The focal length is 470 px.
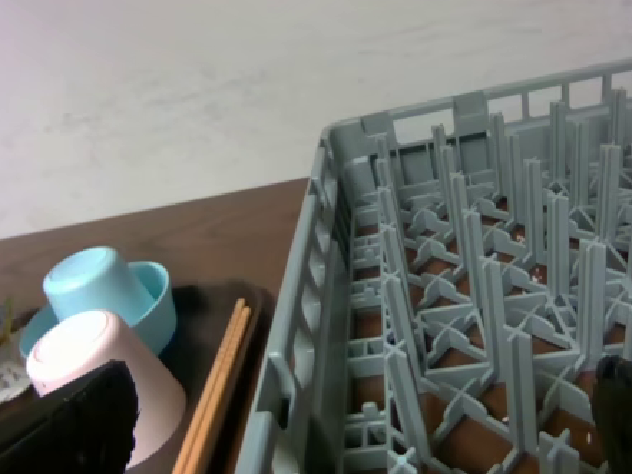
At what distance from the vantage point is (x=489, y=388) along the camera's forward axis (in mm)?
277

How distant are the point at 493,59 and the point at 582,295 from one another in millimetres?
365

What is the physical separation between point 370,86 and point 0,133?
1.627 ft

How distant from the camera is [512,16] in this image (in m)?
0.493

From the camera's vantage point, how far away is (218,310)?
42.8cm

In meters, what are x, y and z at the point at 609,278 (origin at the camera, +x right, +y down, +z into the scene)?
(0.205, 0.029, 0.307)

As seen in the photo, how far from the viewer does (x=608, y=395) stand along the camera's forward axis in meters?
0.083

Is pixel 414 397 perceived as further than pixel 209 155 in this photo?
No

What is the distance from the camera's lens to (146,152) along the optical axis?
2.088ft

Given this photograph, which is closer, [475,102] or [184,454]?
[184,454]

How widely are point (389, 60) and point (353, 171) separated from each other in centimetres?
15.6

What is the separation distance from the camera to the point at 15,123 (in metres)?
0.639

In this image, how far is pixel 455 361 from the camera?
0.986ft

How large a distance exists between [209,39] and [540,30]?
0.379 m

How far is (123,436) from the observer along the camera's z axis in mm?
98

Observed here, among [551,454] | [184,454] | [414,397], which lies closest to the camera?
[551,454]

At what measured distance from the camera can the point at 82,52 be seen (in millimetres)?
579

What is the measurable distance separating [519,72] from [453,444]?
1.437 feet

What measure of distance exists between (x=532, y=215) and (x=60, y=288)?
0.359m

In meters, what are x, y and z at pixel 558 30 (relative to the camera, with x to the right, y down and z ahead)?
(0.271, -0.231, 0.494)

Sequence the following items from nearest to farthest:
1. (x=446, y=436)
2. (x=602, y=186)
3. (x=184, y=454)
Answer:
1. (x=446, y=436)
2. (x=184, y=454)
3. (x=602, y=186)

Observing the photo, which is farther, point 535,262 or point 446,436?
point 535,262

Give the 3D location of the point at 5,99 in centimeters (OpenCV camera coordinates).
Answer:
(-39.6, -17.7, 62.3)
